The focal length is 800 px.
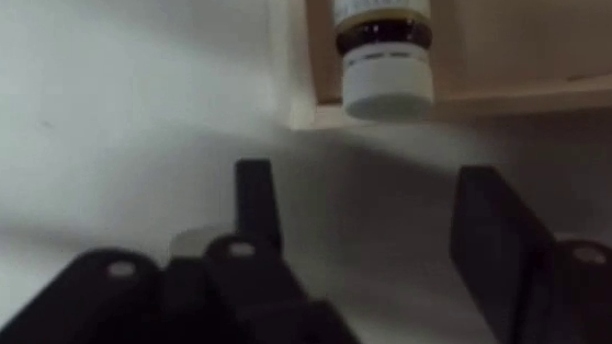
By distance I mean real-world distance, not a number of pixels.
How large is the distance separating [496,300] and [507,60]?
0.11 meters

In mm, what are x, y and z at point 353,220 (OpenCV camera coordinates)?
(14, 14, 242)

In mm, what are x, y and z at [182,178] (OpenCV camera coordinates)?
(-36, 2, 231)

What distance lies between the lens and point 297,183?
0.778 ft

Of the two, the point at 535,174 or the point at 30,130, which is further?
the point at 535,174

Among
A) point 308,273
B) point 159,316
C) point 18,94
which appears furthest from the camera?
point 308,273

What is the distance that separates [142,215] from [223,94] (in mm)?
42

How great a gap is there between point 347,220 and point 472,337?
5.2 centimetres

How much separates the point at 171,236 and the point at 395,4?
0.09m

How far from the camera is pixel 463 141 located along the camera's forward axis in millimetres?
245

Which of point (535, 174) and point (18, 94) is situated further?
point (535, 174)

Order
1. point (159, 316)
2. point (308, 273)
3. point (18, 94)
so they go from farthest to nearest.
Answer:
point (308, 273) → point (18, 94) → point (159, 316)

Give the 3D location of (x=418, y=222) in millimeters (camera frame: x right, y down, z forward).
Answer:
(33, 15, 246)

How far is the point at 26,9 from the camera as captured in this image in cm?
21.8

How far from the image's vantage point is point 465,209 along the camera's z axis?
0.549ft

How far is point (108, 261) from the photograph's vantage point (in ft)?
0.38

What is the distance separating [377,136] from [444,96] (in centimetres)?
2.2

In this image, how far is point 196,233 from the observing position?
227 millimetres

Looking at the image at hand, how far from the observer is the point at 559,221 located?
0.25 m

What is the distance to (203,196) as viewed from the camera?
23.3cm

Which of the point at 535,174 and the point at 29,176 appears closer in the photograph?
the point at 29,176

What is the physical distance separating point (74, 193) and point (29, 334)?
129 mm

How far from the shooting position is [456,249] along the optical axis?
17.5cm
